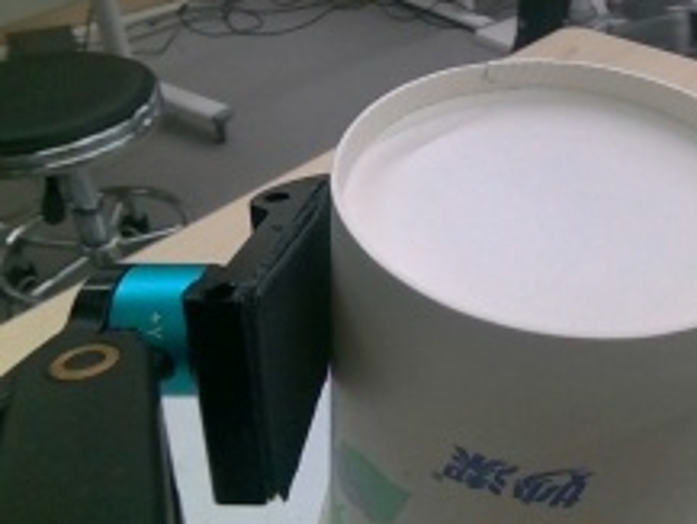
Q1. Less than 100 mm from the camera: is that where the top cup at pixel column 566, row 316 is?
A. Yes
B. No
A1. A. Yes

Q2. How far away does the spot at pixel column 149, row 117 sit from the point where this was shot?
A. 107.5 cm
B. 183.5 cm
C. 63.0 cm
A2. A. 107.5 cm

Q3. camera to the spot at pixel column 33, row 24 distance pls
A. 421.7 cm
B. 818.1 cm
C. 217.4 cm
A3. C. 217.4 cm

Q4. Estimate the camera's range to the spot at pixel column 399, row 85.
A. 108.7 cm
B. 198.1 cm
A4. B. 198.1 cm

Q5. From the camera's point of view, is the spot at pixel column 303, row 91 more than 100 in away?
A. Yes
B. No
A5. B. No

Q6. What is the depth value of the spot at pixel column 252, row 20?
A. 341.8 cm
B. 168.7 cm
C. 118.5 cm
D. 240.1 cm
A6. D. 240.1 cm

